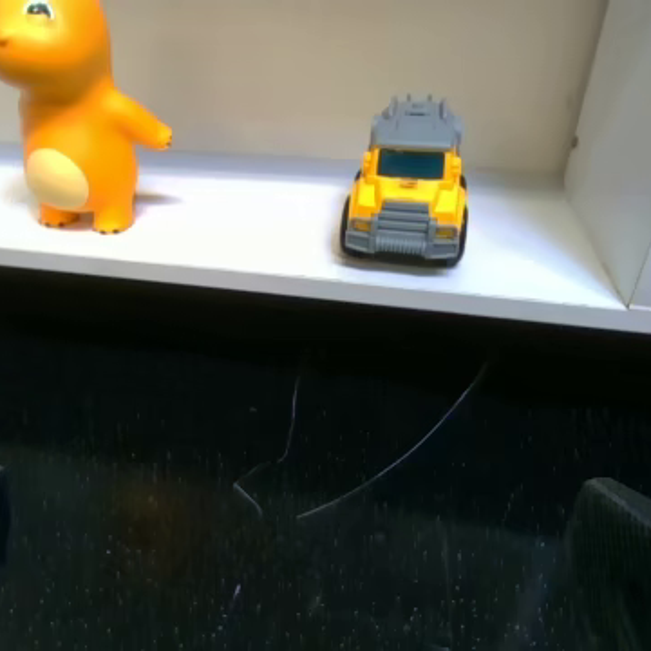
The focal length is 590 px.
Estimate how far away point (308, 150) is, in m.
0.467
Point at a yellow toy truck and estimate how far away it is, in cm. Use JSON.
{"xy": [407, 214], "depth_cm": 28.0}
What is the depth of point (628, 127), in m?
0.299
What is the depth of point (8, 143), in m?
0.530
